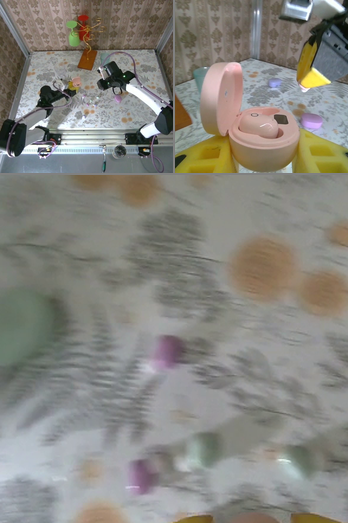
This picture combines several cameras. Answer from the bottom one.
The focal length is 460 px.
If you measured straight from the spot at pixel <257, 463> to the spot at pixel <259, 344> with a ruler, what would you get?
Answer:
7.0 cm.
If you measured straight from the spot at pixel <27, 507> to the spot at pixel <244, 190> with a ruler, what would you get?
Answer:
25.0 cm.
If you measured straight from the spot at pixel <295, 252> to the spot at pixel <289, 265> with a ruler, what would you get?
Answer:
0.9 cm.
Quick one: depth of the spot at pixel <27, 507>?
Answer:
31.9 cm.
What's the range from the camera to the spot at pixel <2, 250>?
Answer:
35.8 cm.
So how far away from us is the spot at pixel <295, 252> in this picture?
Answer:
27.7 cm.
Depth of the spot at pixel <289, 265> from the viewer?
Answer:
27.7 cm.
If I'm looking through this camera, how far away is the spot at pixel <257, 463>?
Answer:
26.6 cm.
